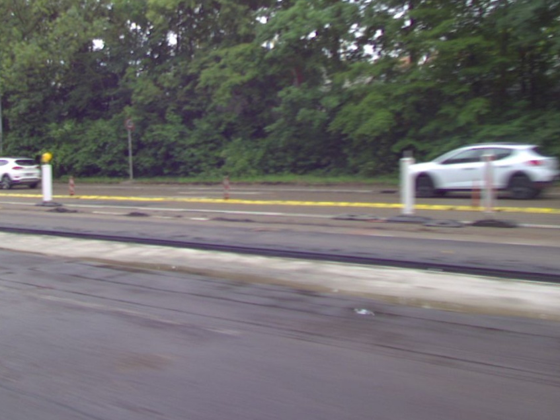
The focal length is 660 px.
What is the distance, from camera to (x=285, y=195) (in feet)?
73.6

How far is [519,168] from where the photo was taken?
19.5 m

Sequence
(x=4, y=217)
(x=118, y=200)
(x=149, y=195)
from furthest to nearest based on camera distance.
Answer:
(x=149, y=195), (x=118, y=200), (x=4, y=217)

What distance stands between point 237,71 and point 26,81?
11919 mm

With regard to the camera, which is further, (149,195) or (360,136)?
(360,136)

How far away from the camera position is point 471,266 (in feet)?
28.5

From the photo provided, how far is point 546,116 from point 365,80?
251 inches

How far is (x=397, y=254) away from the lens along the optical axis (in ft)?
30.9

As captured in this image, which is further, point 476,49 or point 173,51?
point 173,51

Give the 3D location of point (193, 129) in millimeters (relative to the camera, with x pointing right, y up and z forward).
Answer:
(-4392, 3945, 33007)

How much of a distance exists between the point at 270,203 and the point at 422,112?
9.03 meters

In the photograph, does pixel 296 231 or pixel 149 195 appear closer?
pixel 296 231

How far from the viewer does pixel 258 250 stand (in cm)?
1017

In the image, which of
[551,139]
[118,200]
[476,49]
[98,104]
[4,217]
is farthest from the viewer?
[98,104]

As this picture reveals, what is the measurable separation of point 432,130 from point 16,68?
23.7 meters

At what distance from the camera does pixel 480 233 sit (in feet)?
37.1

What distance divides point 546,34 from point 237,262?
15853 mm

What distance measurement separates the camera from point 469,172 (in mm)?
20045

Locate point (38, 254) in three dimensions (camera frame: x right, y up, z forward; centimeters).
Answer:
(-392, -73, 1030)

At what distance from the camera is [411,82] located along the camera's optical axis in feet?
80.9

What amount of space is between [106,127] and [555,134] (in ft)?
66.0

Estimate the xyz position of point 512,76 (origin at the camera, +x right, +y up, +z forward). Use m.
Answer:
(9.52, 5.47, 29.39)

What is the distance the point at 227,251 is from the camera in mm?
10291
